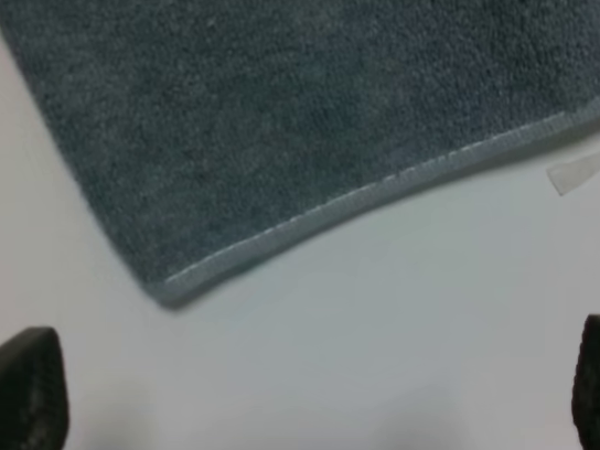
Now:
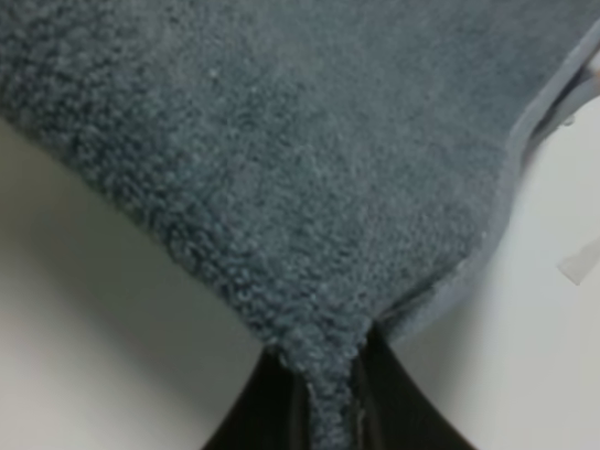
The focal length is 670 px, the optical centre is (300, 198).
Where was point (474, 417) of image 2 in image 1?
[421, 318]
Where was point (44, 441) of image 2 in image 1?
out of view
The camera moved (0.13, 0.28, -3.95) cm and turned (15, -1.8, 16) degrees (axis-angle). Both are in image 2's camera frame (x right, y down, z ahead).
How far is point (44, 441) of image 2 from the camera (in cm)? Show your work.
In image 1: out of view, so can't triangulate
Depth ≈ 22.4 cm
